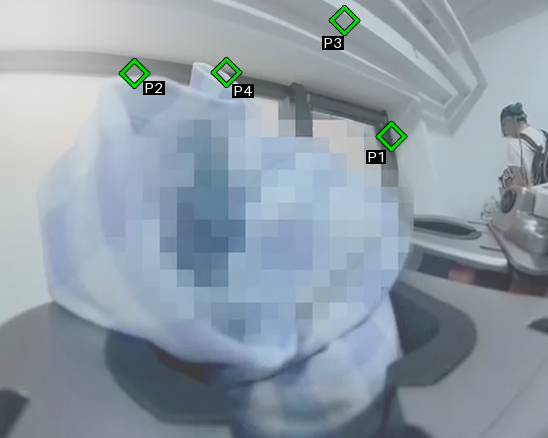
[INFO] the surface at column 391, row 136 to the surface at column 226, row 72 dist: 136.7 centimeters.
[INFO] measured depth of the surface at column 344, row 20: 73.2 centimeters.
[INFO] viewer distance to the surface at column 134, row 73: 64.3 centimeters.
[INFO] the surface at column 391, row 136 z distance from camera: 149.5 centimeters.
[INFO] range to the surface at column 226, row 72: 82.6 centimeters.
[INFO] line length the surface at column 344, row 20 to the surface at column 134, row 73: 100.5 centimeters.
